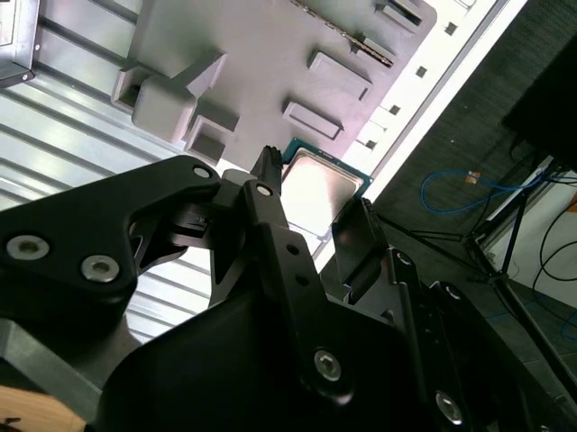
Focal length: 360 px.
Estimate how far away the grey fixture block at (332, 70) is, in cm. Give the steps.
Real size: about 5.7 cm
Opposite edges: (312, 58), (367, 92)
Size in the image = sqrt((367 - 312)^2 + (92 - 58)^2) = 65 px
Depth = focal length * real size / size in the image = 360 * 5.7 / 65 = 31.6 cm
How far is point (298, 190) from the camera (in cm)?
16.0
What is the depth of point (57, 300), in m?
0.061
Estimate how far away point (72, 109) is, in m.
0.344
